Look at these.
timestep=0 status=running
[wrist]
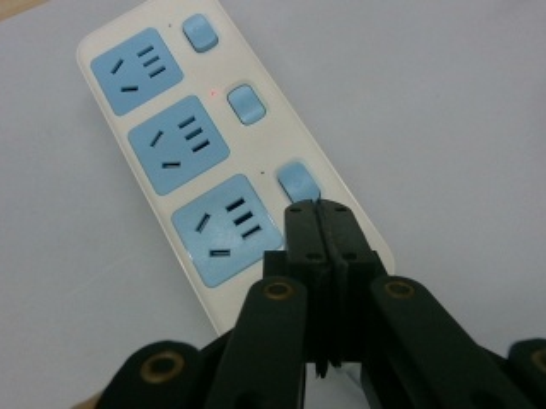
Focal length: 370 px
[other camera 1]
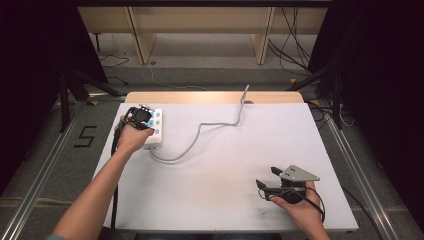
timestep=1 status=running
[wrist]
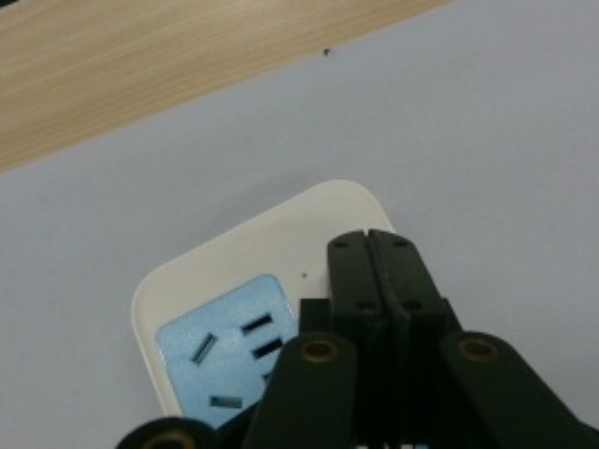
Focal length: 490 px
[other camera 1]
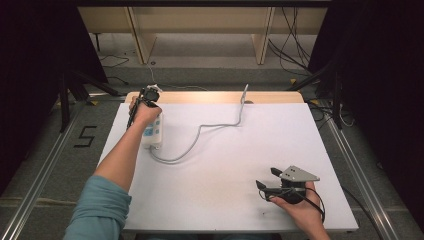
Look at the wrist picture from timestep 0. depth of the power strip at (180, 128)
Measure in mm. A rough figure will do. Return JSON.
{"answer_mm": 157}
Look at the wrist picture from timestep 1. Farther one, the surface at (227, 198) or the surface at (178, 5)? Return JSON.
{"answer": "surface at (178, 5)"}
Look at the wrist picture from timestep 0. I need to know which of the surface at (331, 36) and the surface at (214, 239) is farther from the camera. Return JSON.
{"answer": "surface at (331, 36)"}
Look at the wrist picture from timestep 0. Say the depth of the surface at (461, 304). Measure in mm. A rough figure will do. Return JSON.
{"answer_mm": 155}
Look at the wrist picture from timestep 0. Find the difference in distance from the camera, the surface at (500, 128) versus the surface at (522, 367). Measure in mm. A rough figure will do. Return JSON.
{"answer_mm": 117}
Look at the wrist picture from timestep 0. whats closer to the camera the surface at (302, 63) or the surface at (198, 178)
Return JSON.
{"answer": "surface at (198, 178)"}
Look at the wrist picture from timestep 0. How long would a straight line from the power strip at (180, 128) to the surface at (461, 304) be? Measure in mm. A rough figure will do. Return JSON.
{"answer_mm": 141}
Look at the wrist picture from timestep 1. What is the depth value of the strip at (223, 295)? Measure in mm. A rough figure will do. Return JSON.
{"answer_mm": 124}
